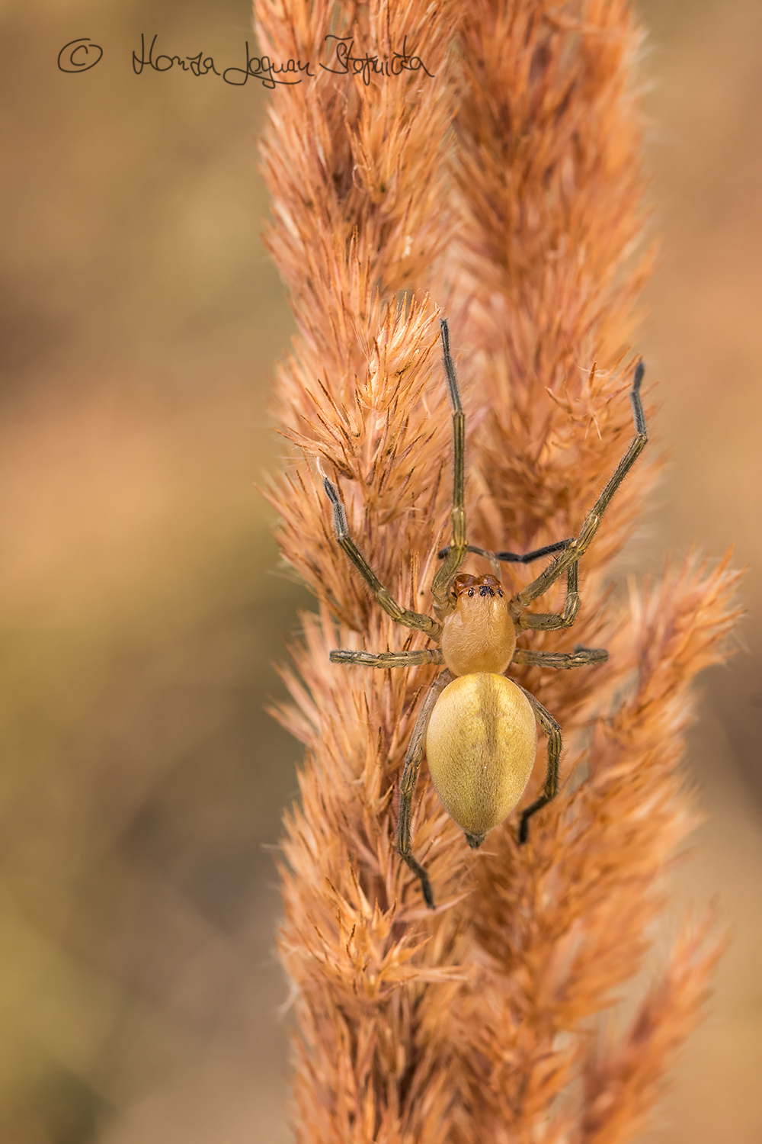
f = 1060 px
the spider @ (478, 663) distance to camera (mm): 48
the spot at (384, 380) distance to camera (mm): 39
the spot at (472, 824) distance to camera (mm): 42
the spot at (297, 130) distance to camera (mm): 42
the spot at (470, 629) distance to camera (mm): 47
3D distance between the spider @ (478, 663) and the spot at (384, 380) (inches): 0.6
